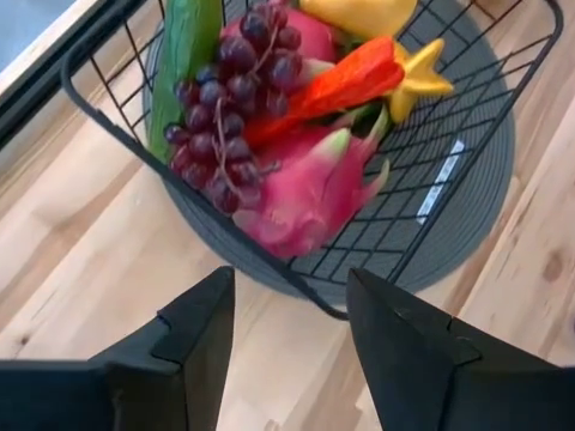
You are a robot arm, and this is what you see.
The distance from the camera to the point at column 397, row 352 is 0.08 m.
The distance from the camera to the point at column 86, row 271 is 0.30 m.
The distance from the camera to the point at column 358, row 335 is 0.10 m.
